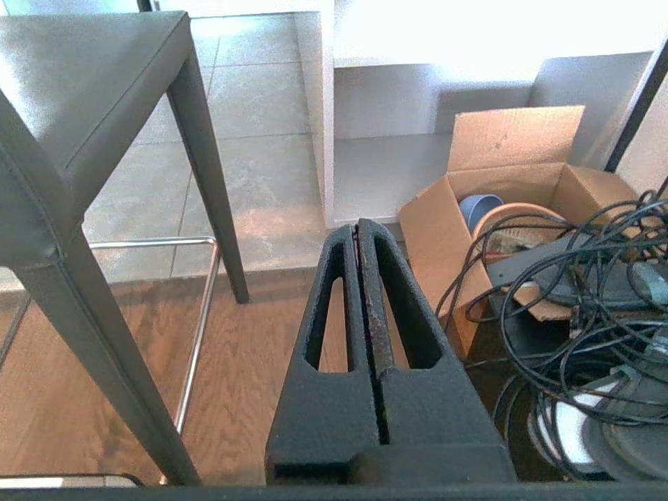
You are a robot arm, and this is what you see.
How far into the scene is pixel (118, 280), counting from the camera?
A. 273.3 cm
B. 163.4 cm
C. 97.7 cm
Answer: C.
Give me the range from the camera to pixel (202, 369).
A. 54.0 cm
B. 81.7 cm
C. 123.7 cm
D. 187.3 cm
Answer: B.
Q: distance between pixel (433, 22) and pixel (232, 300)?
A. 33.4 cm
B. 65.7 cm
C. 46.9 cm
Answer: B.
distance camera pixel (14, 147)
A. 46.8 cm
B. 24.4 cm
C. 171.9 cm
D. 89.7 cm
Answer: B.
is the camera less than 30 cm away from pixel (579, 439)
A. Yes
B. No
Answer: B.
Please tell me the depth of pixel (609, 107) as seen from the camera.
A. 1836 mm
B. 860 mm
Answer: B.
